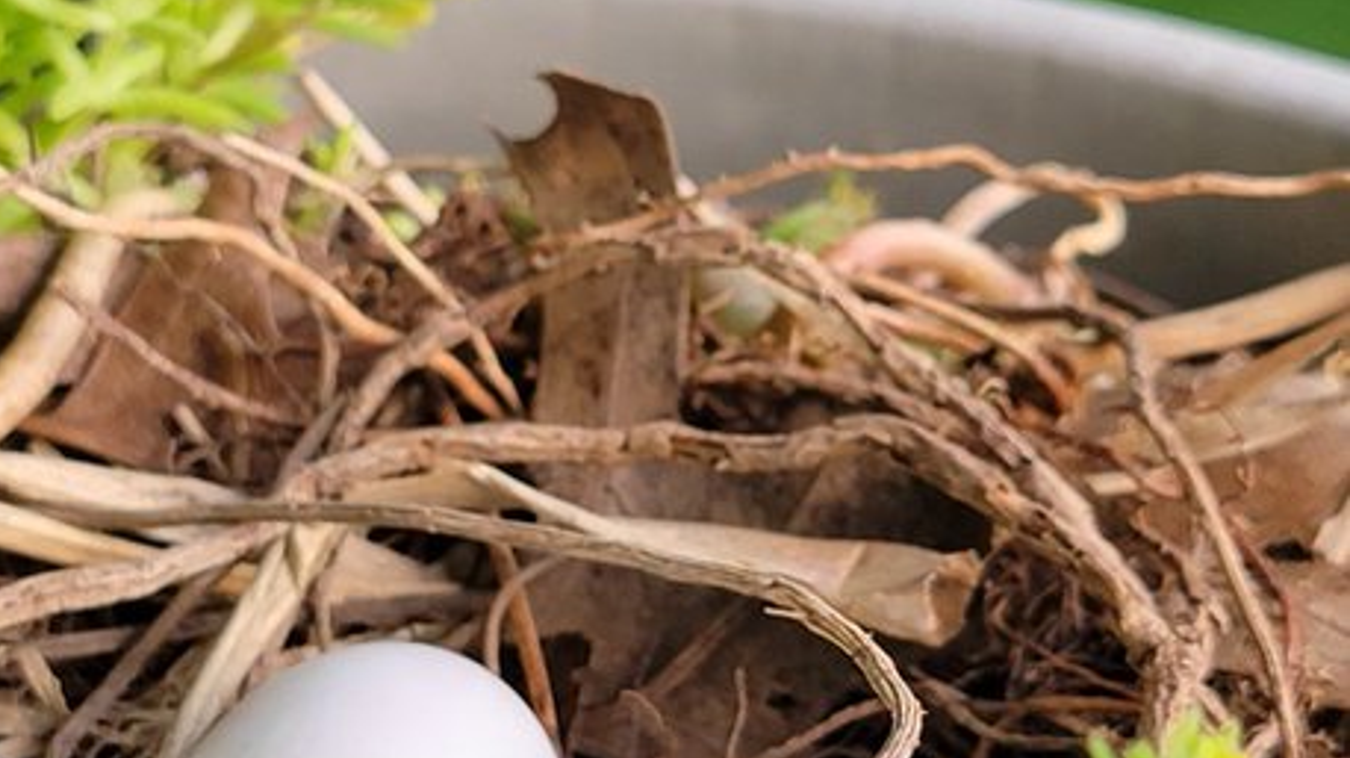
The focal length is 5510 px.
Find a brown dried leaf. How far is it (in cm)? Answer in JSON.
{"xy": [632, 287], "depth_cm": 34.0}
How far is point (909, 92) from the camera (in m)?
0.362
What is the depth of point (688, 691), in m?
0.335
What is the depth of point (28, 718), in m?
0.334
